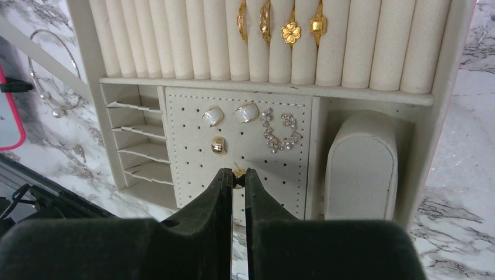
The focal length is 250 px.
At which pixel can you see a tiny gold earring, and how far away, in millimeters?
(238, 173), 158 millimeters

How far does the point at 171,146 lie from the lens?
7.38 inches

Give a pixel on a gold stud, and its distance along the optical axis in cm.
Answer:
(218, 146), 16.8 cm

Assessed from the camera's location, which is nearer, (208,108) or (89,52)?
(208,108)

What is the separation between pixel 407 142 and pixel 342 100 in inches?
1.77

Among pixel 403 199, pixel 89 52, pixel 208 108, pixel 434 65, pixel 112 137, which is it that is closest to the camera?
pixel 434 65

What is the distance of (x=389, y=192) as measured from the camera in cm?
12.2

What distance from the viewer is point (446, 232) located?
200 millimetres

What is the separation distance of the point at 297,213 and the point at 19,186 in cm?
68.1

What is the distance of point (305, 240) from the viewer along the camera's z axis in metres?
0.032

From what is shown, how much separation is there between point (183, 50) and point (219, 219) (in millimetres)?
122

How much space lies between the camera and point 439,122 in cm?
10.2

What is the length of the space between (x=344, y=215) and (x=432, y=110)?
6.7 centimetres

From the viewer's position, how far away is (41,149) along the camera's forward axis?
0.456 m

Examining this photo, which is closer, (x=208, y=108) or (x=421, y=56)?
(x=421, y=56)

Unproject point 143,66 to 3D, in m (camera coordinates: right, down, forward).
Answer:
(-0.077, -0.055, 0.185)

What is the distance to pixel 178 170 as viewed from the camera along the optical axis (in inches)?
7.54

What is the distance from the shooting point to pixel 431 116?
110 millimetres

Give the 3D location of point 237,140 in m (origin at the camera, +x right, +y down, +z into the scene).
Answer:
(-0.007, -0.001, 0.162)
